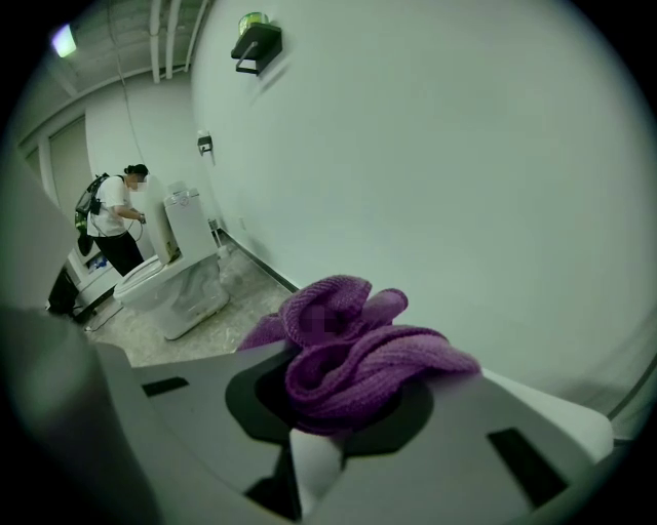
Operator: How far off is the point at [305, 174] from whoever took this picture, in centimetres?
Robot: The point at [305, 174] sits about 41.5 centimetres away.
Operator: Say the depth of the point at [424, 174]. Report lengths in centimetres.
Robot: 22.2 centimetres, roughly.
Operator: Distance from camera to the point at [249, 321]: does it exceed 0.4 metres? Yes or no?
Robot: yes
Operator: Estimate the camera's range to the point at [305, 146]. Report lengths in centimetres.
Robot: I'd estimate 35.9 centimetres.
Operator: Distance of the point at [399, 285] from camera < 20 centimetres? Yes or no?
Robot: no
